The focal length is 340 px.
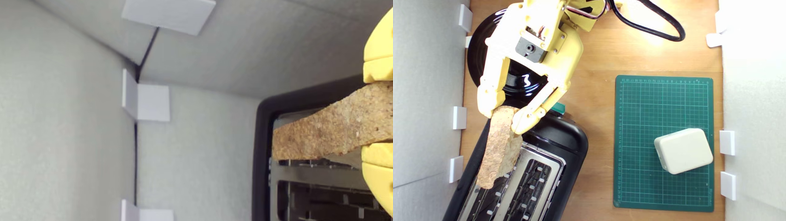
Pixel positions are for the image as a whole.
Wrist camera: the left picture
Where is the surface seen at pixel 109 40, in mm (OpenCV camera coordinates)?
(-140, -114, 551)

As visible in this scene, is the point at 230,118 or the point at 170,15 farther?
the point at 230,118

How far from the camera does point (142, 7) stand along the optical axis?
0.489 m

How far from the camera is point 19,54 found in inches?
16.05

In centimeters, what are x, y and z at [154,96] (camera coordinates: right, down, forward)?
(-8.1, -2.7, 65.5)

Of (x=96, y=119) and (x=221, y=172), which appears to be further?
(x=221, y=172)

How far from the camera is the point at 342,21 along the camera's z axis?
0.570 m

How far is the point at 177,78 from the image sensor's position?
675 millimetres

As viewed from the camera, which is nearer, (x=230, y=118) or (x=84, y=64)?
(x=84, y=64)

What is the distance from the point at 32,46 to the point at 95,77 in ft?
0.355

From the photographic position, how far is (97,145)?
18.71 inches

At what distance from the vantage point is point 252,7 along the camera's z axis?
1.699ft

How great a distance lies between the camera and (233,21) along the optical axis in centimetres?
54.5

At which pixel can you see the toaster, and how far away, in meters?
(262, 182), 0.545 meters

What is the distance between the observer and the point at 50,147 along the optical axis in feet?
1.305

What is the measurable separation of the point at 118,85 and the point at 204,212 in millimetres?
259

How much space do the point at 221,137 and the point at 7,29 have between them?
41.7 centimetres

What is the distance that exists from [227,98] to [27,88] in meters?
0.431
